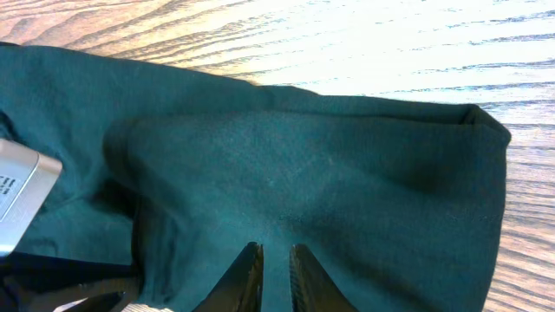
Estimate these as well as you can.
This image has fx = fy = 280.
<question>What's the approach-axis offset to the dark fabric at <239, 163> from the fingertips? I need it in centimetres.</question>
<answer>7.9</answer>
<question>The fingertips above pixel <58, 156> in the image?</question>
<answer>no</answer>
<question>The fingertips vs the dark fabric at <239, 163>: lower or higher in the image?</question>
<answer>lower</answer>
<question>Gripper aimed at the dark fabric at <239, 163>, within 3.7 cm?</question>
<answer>yes</answer>
